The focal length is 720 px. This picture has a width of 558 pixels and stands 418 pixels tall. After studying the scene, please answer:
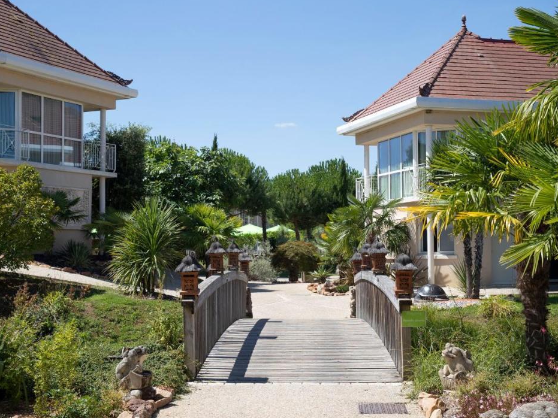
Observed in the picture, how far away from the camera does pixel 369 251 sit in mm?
13958

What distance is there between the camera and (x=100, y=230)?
21.5 metres

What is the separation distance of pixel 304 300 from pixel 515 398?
14.8 m

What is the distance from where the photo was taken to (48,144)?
22.5 metres

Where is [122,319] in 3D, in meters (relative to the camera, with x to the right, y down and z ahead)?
(-2.79, 1.97, 12.85)

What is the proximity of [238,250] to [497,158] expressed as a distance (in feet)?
25.2

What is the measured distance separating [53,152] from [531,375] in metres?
17.6

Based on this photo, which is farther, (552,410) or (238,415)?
(238,415)

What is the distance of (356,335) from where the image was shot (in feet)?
44.0

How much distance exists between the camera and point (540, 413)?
21.7 feet

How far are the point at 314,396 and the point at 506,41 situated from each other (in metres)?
20.7

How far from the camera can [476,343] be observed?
10.6m

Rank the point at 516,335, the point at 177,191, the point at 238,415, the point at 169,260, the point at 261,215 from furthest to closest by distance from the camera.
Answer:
the point at 261,215 > the point at 177,191 > the point at 169,260 > the point at 516,335 > the point at 238,415

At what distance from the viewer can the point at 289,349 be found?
12393mm

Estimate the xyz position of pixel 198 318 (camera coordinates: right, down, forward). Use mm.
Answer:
(-1213, 1651, 10867)

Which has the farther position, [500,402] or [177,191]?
[177,191]

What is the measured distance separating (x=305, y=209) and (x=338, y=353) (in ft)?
107

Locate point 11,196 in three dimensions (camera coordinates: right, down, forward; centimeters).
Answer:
(-546, -26, 1463)

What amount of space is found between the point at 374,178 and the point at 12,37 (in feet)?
43.8

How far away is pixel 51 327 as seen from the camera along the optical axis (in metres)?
12.0

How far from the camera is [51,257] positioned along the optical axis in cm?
2036

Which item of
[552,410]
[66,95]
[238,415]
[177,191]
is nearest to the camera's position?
[552,410]

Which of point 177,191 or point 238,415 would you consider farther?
point 177,191
